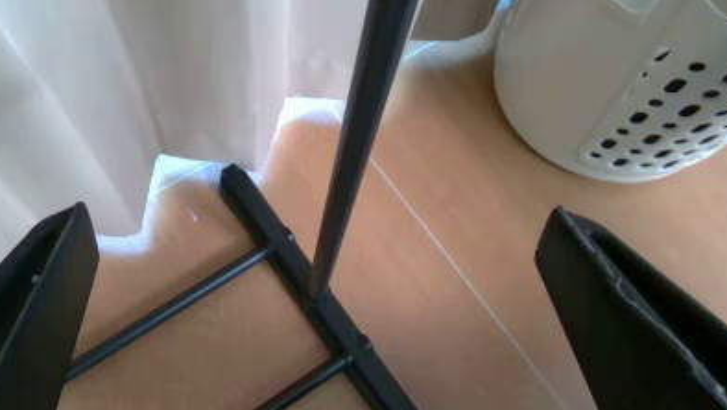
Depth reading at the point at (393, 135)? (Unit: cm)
87.5 cm
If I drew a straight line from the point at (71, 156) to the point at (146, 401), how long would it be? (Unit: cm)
31.0 cm
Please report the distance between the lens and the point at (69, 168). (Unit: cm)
54.9 cm
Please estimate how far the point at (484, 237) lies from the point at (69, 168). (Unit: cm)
52.1 cm
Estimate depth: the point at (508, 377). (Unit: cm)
74.4 cm
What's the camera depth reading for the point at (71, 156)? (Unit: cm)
52.8 cm
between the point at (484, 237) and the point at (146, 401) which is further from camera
the point at (484, 237)
